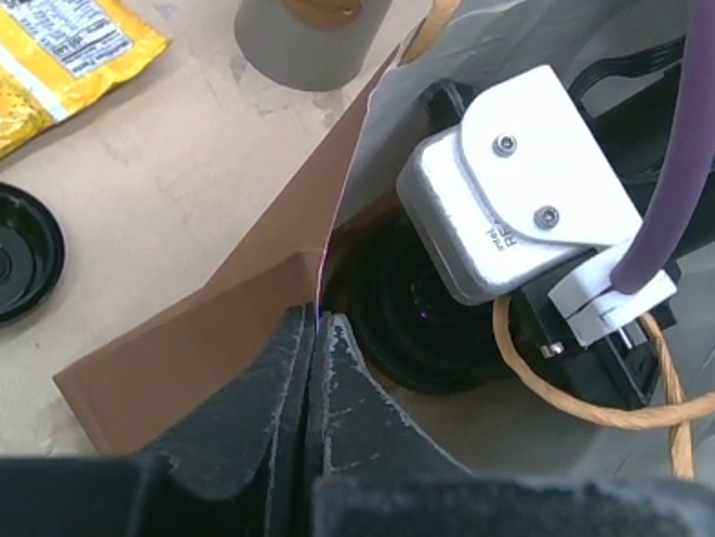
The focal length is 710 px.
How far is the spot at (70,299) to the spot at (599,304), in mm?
322 mm.
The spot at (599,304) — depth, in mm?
168 mm.
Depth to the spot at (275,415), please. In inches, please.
3.7 in.
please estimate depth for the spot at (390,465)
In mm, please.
77 mm.
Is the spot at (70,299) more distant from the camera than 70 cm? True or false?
False.
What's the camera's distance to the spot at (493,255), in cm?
16.5 cm.
